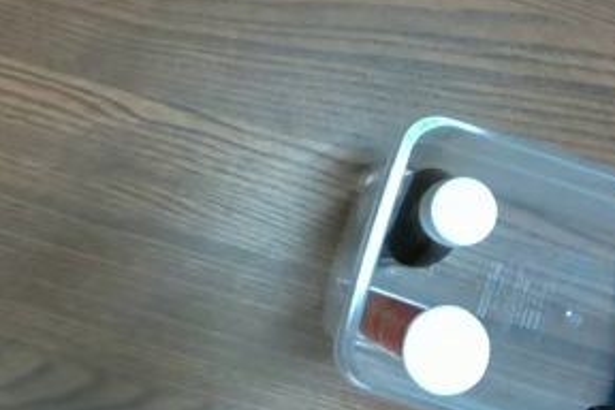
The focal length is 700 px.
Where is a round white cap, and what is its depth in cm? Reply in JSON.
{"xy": [447, 336], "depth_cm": 27.2}
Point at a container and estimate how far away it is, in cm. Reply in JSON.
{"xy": [547, 280], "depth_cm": 42.2}
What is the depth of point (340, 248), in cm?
41.3
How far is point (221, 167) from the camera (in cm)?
41.0
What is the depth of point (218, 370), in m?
0.402
